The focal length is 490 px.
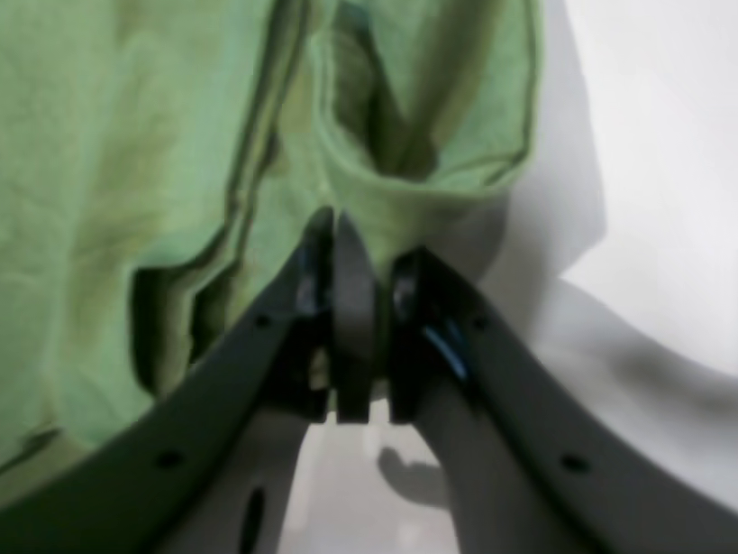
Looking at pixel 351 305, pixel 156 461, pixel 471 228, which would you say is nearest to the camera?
pixel 156 461

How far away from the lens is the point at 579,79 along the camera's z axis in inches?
4.28

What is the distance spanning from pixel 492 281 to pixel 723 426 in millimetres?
61

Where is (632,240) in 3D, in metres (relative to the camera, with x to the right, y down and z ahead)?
(0.059, -0.008, 0.111)

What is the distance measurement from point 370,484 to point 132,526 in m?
0.123

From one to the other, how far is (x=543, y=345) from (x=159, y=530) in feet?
0.334

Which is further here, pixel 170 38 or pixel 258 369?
pixel 170 38

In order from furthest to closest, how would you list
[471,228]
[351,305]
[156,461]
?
[471,228], [351,305], [156,461]

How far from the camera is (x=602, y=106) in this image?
108 millimetres

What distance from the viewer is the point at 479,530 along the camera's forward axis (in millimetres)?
74

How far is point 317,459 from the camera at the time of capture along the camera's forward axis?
17.0cm

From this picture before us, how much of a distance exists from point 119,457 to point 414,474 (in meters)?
0.111

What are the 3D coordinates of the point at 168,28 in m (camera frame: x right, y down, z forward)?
(-0.058, -0.072, 0.144)

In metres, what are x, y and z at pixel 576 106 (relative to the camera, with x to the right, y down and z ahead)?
(0.046, -0.038, 0.110)

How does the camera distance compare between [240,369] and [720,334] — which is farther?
[720,334]

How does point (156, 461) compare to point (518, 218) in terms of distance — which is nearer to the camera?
point (156, 461)

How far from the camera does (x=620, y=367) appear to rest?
118mm

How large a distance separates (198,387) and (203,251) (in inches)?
3.33

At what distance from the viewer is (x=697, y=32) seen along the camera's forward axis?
9.8 centimetres

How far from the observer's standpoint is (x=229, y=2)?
135mm

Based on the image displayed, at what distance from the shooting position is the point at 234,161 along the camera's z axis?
5.51 inches

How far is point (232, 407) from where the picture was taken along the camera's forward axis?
0.215 ft

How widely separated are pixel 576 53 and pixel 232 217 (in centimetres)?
9.7
